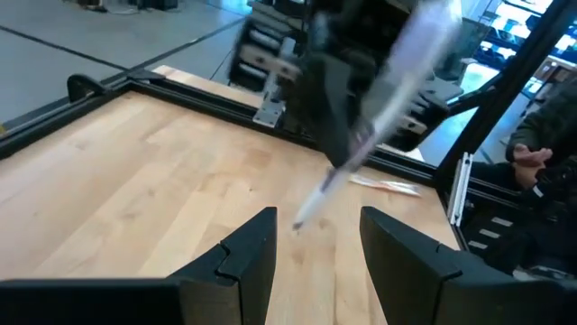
- what depth is the spot at pixel (129, 93) at
- Depth: 62.8 cm.
- Ranking the spot at pixel (177, 50) and the spot at pixel (432, 25) by distance from the camera, which comes out farther?
- That's the spot at pixel (177, 50).
- what is distance of the spot at pixel (150, 273) to the camera
- About 33.2 cm from the camera.
- Depth to the spot at pixel (154, 134), please.
- Around 53.9 cm.
- Give me the depth of the spot at pixel (43, 272).
- Around 30.3 cm.
- Estimate the distance between the camera and the spot at pixel (528, 153).
- The depth is 111.9 cm.
